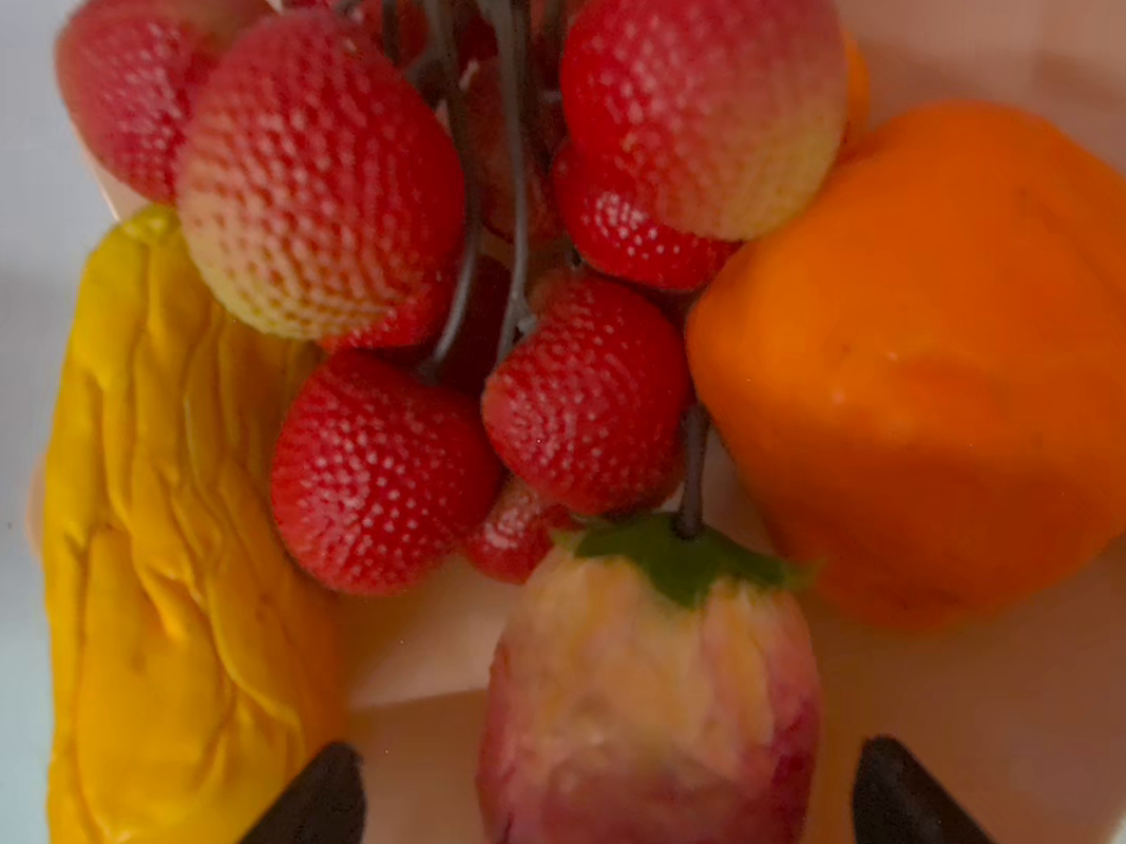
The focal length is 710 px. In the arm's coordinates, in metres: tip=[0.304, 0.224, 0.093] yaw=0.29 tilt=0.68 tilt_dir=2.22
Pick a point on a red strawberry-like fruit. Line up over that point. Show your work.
Red strawberry-like fruit: at (140, 45)
Where the gripper would land: (592, 779)
Offset right in the image ≈ -0.059 m
Offset up in the image ≈ 0.095 m
Image right, in the arm's axes = (cos(yaw), sin(yaw)) = (cos(0.29), sin(0.29)) = (0.958, 0.286)
Image up, in the arm's axes = (-sin(yaw), cos(yaw)) = (-0.286, 0.958)
Move = offset right × image right + offset up × image up = -0.059 × (0.958, 0.286) + 0.095 × (-0.286, 0.958) = (-0.084, 0.074) m
Target = tip + move = (0.304, 0.224) + (-0.084, 0.074) = (0.220, 0.298) m
Length of the move = √((-0.084)² + 0.074²) = 0.112 m
Lined up to begin with (within 0.02 m)? 0.112 ≥ 0.02, so no
